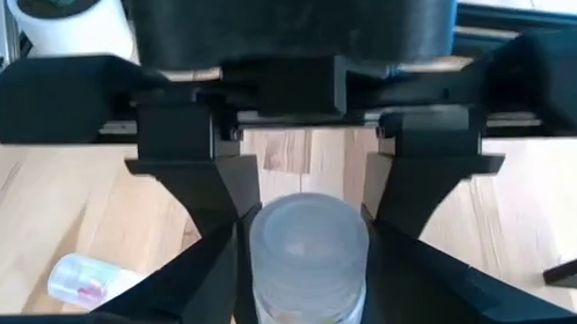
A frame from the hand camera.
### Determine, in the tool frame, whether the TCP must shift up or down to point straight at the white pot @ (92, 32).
Up.

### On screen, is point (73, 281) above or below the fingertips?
Below.

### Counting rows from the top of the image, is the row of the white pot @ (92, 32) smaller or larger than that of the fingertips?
Smaller.

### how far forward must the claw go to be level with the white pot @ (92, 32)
About 0.284 meters.

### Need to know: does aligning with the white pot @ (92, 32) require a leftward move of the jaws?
Yes.

